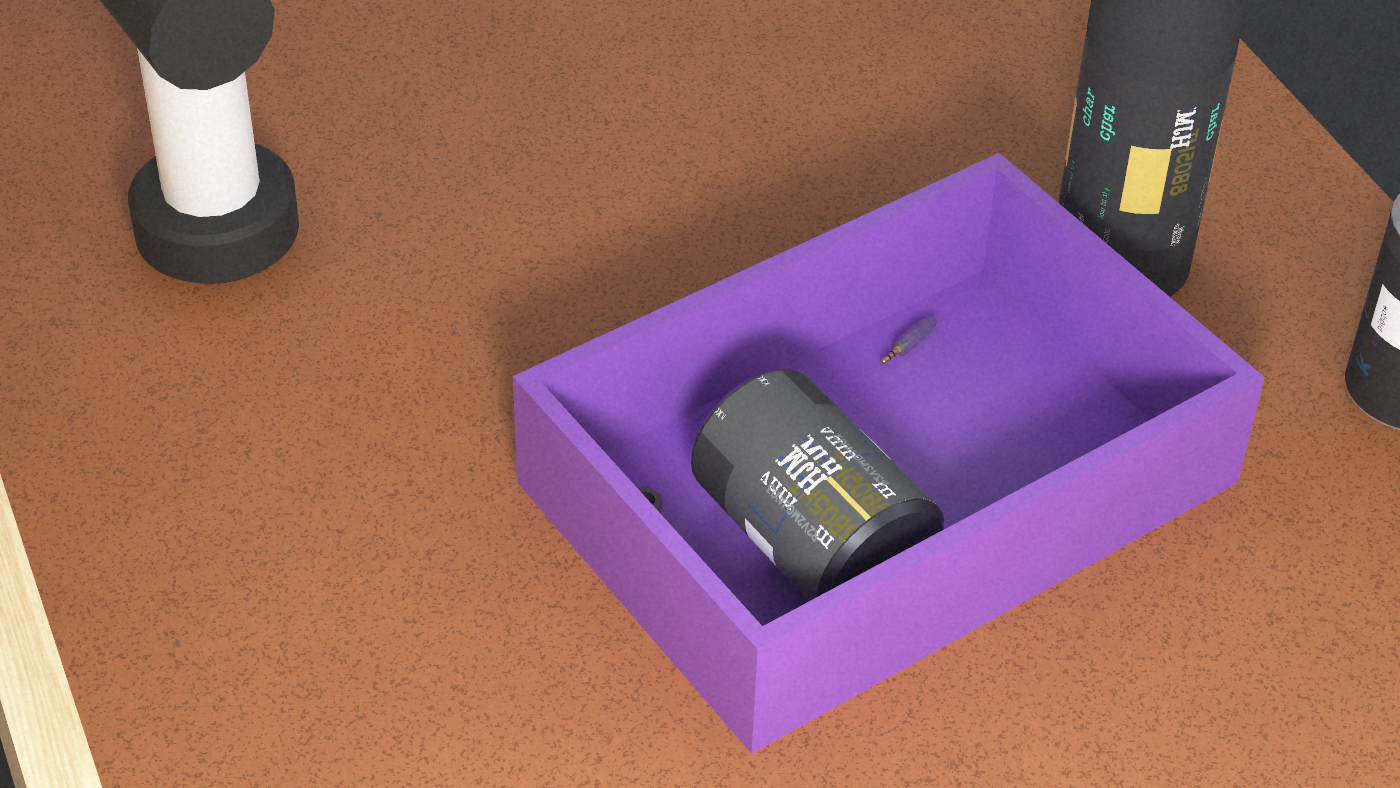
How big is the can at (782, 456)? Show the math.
True span ≈ 11.2 cm
Opposite edges: (725, 395), (881, 562)
Span in the image = √((881 − 725)² + (562 − 395)²) = 229 px
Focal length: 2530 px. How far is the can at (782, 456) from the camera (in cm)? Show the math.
Distance from the camera = focal length × true span ÷ span in the image = 2530 × 11.2 ÷ 229 = 123.7 cm
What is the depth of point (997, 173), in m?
1.322
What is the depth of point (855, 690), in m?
1.167
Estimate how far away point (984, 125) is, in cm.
146.4
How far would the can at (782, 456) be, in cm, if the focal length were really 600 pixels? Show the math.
Distance from the camera = focal length × true span ÷ span in the image = 600 × 11.2 ÷ 229 = 29.3 cm
